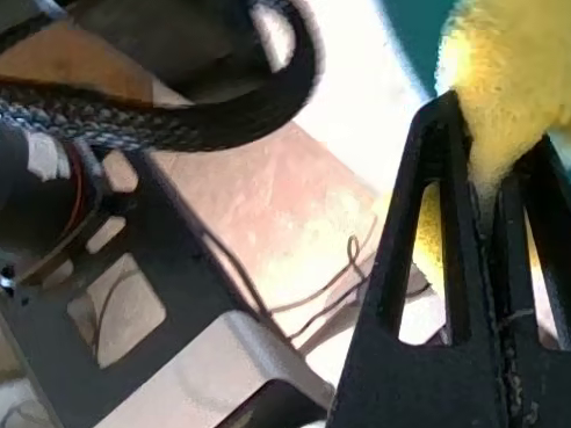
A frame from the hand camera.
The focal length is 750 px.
Input: Compute the norm of the vector from the spot at pixel x=116, y=237 to the spot at pixel x=453, y=421.
A. 26 cm B. 49 cm
Output: B
Input: Estimate how far from the lens the spot at pixel x=470, y=426 is.
A. 1 cm B. 2 cm C. 4 cm D. 8 cm
Output: D
Input: i need the depth for the spot at pixel x=14, y=323
A. 57 cm B. 86 cm
Output: A
Input: Tell me how far into the scene the spot at pixel x=310, y=191 sits, measured from the camera.
A. 157 cm B. 74 cm C. 35 cm
Output: A
Input: please estimate depth for the spot at pixel x=453, y=421
A. 8 cm B. 4 cm C. 2 cm D. 1 cm
Output: A
